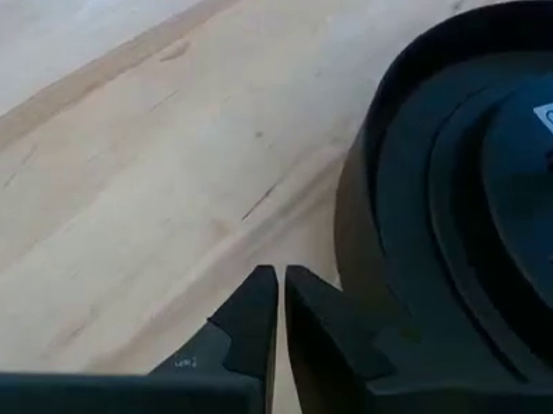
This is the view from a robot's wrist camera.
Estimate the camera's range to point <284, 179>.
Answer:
around 0.190 m
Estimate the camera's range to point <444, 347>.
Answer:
around 0.138 m
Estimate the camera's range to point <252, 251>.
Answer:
around 0.172 m
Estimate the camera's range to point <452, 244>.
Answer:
around 0.153 m
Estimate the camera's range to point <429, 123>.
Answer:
around 0.178 m
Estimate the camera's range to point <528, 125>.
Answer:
around 0.170 m
